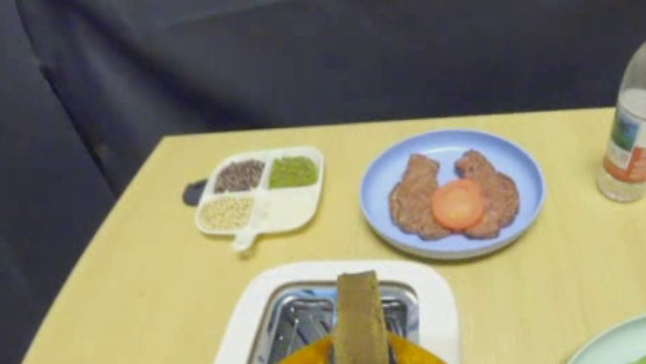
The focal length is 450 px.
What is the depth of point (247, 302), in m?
0.223
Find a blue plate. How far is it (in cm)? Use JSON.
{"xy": [442, 144], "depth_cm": 55.9}
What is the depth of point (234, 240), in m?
0.468
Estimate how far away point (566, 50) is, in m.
0.675
